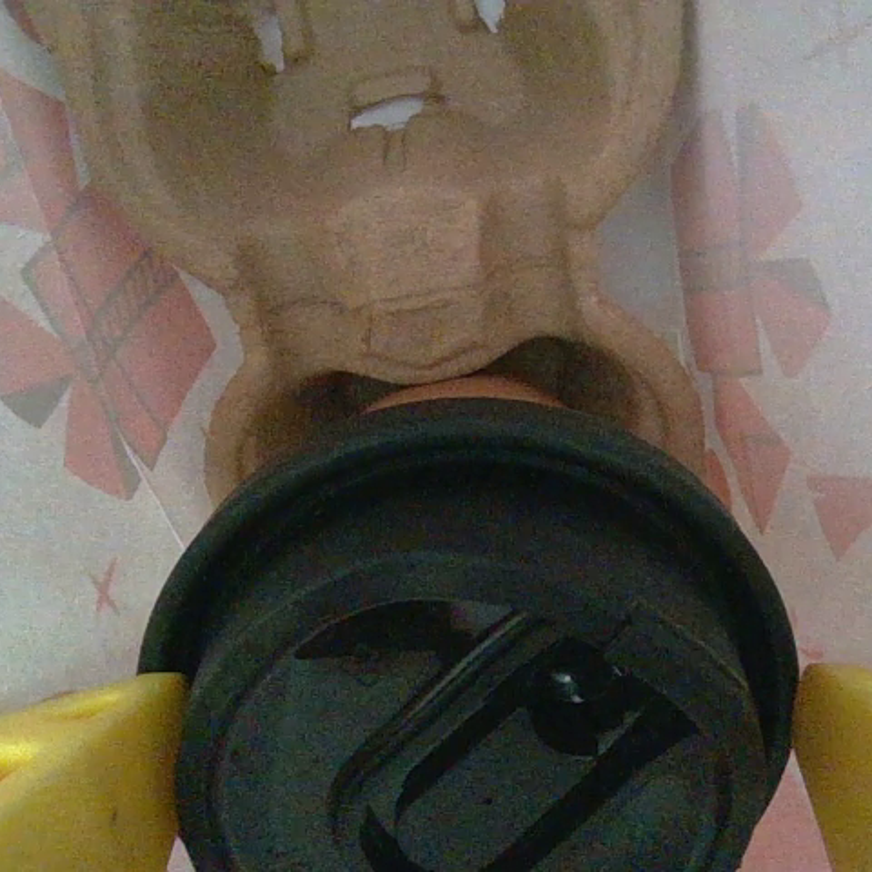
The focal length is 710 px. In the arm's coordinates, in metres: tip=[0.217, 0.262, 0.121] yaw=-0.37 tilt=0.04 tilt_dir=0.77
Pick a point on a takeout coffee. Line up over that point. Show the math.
Takeout coffee: pixel (476, 634)
Going straight down, the gripper lands at: (497, 705)
Offset right in the picture ≈ -0.003 m
Offset up in the picture ≈ 0.020 m
Picture right, in the arm's axes = (cos(yaw), sin(yaw)) = (cos(-0.37), sin(-0.37)) = (0.932, -0.362)
Picture up, in the arm's axes = (-sin(yaw), cos(yaw)) = (0.362, 0.932)
Move = offset right · picture right + offset up · picture up = -0.003 · (0.932, -0.362) + 0.020 · (0.362, 0.932) = (0.004, 0.020) m
New position = tip + move = (0.217, 0.262) + (0.004, 0.020) = (0.221, 0.282) m
Length of the move = √(0.004² + 0.020²) = 0.02040 m
Lined up already (within 0.02 m)? 0.02040 ≥ 0.02, so no
